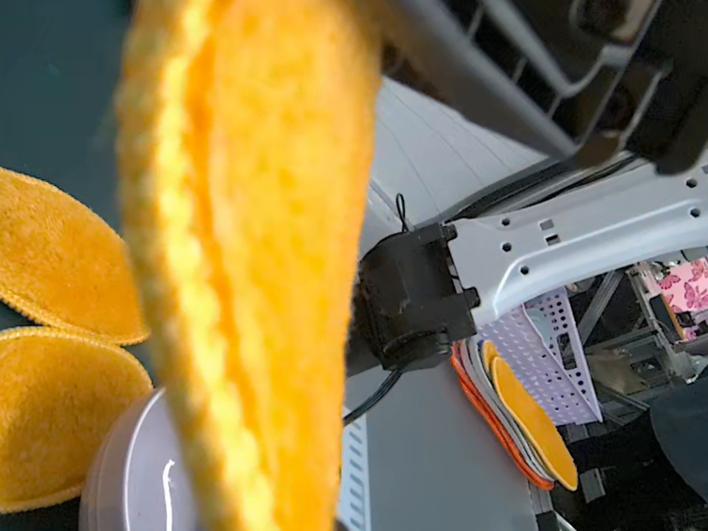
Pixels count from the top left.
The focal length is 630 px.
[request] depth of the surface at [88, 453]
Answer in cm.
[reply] Approximately 31.5 centimeters.
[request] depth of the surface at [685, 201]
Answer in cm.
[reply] Around 42.2 centimeters.
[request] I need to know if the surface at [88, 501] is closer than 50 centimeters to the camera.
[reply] Yes.
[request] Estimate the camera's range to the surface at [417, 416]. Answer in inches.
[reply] Looks like 25.8 inches.
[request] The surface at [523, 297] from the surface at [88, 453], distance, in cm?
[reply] Just about 29.8 centimeters.
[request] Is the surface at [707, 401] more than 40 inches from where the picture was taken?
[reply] Yes.
